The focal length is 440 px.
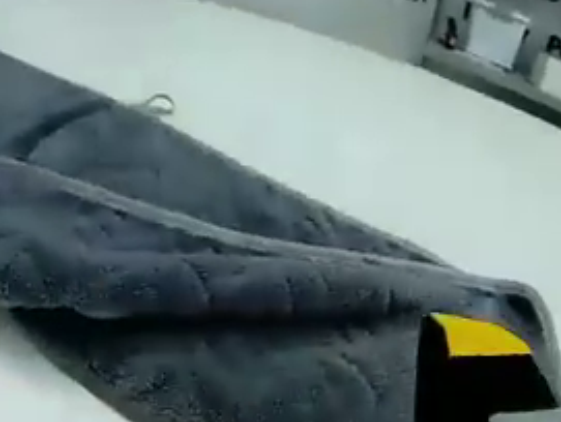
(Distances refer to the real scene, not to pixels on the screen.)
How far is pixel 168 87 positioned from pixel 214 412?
13.44 inches

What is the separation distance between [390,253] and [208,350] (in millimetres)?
136

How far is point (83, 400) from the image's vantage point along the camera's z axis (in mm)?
135

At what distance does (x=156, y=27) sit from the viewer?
62.9 cm

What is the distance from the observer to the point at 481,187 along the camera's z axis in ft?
1.329

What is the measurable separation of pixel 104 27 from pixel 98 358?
56.6 centimetres

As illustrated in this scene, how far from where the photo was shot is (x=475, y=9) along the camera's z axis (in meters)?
1.792

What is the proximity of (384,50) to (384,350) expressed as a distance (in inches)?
100.71

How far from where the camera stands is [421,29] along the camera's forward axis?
2.328 m

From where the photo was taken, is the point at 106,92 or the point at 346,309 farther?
the point at 106,92

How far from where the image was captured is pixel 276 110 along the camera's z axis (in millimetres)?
431

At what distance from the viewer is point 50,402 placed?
129 mm

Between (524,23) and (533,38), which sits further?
(533,38)

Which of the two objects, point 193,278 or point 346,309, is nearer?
point 193,278

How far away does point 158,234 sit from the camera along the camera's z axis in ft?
0.653

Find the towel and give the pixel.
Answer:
(102, 247)

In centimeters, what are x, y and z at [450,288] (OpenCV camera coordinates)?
(9.6, 4.6, 23.2)

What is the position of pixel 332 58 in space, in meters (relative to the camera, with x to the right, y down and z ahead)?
(0.098, -0.259, 0.736)
